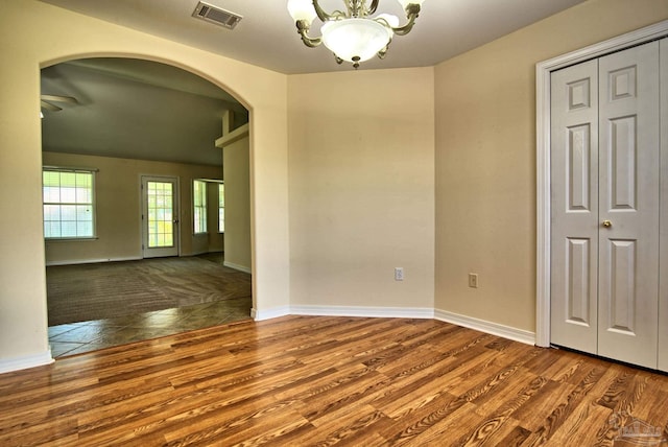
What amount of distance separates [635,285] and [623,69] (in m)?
1.43

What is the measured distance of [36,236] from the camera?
2.27 m

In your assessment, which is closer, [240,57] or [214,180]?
[240,57]

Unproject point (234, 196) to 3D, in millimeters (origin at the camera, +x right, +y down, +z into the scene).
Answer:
(-2042, -545, 6609)

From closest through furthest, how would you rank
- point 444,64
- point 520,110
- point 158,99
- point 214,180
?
point 520,110 → point 444,64 → point 158,99 → point 214,180

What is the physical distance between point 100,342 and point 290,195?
2138mm

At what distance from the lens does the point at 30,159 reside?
7.36ft

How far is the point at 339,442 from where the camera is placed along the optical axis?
1475mm

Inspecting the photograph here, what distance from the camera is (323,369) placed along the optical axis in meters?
2.20

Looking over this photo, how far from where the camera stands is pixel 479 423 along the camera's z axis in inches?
63.3

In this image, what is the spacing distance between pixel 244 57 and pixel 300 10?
1.69m

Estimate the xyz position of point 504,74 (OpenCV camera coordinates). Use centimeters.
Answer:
(145, -126, 274)

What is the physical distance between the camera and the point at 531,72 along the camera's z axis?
257cm

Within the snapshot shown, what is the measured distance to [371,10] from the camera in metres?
1.66

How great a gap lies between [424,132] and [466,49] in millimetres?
790

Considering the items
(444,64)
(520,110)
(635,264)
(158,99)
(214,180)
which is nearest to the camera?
(635,264)

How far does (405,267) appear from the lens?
333 cm

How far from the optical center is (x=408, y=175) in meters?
3.30

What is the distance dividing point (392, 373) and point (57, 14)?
342 cm

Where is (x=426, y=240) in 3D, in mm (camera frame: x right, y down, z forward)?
(944, 176, 3297)

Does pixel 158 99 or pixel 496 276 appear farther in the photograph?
pixel 158 99

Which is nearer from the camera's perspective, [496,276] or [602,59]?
[602,59]

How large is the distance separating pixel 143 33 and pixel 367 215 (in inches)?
98.9
